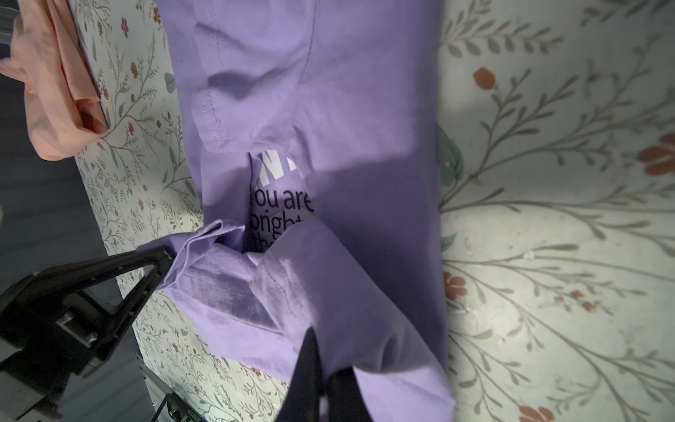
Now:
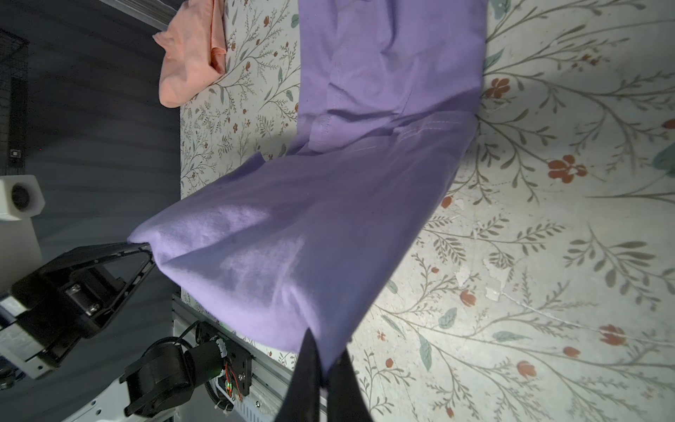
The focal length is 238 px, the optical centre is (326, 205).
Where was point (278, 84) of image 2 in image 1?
[173, 168]
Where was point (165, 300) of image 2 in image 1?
[133, 363]
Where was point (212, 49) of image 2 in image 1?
[76, 101]
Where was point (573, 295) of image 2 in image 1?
out of view
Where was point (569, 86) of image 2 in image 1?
[549, 324]
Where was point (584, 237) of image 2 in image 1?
out of view
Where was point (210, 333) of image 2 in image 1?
[180, 411]
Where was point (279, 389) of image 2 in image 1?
out of view
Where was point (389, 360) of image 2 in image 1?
out of view
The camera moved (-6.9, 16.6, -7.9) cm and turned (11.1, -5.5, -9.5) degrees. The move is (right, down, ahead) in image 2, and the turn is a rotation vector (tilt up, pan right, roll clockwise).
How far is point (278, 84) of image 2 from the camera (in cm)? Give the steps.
In image 1: (173, 168)
Lens distortion: small, but non-square pixels can throw off triangulation
Estimated depth ~ 37.2 cm
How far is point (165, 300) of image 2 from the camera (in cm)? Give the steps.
In image 1: (133, 363)
Lens distortion: small, but non-square pixels can throw off triangulation
Estimated depth ~ 67.2 cm
